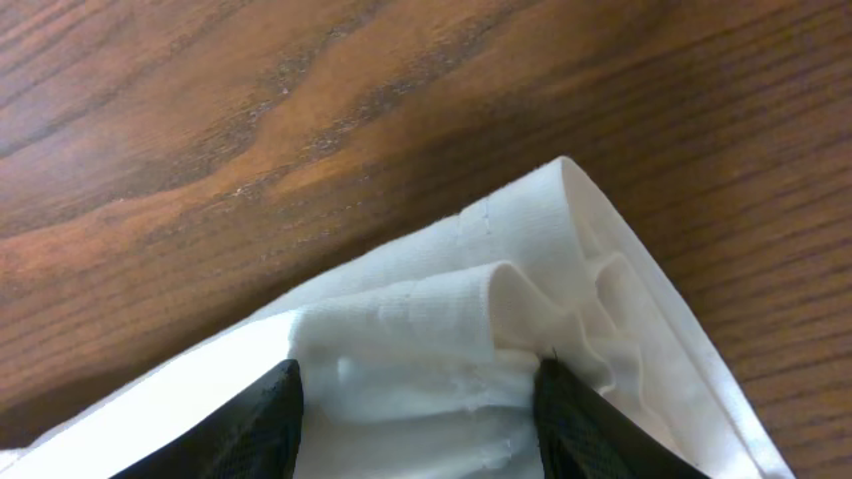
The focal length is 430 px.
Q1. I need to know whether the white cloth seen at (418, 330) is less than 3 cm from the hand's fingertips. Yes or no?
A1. Yes.

